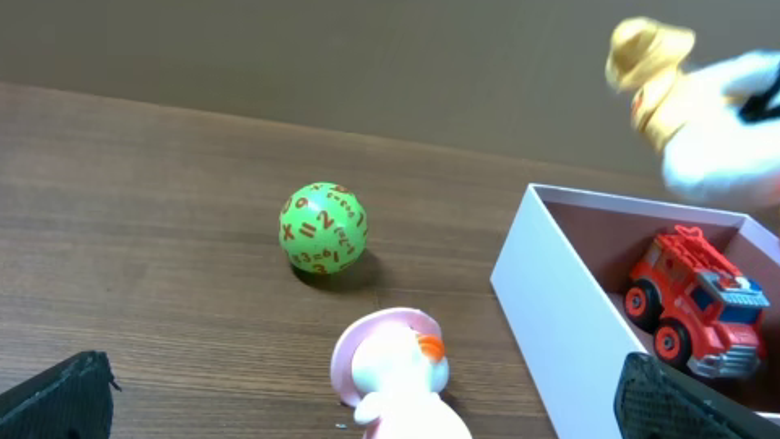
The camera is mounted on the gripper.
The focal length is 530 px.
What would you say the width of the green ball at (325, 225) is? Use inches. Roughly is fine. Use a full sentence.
Measured across, the green ball at (325, 225) comes to 2 in.

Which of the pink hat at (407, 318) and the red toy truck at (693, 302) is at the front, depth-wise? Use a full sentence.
Of the pink hat at (407, 318) and the red toy truck at (693, 302), the lower depth value goes to the pink hat.

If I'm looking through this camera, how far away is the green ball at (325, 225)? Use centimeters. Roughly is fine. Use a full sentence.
The distance from the camera to the green ball at (325, 225) is 35 cm.

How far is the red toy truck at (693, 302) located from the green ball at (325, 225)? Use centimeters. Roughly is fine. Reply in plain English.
Straight-line distance, the red toy truck at (693, 302) to the green ball at (325, 225): 26 cm.

